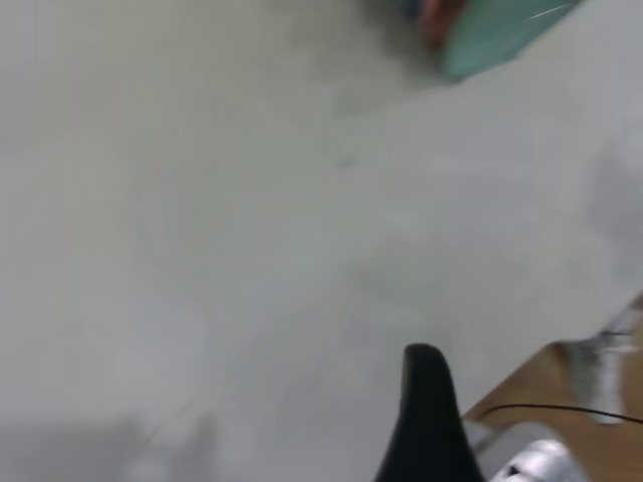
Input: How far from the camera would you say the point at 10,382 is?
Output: 0.415 meters
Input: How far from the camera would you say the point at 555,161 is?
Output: 0.639 meters
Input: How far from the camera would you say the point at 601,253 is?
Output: 0.629 meters
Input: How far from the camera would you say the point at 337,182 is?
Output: 0.539 meters
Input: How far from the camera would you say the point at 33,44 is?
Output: 0.476 meters
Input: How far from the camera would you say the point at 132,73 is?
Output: 0.498 meters
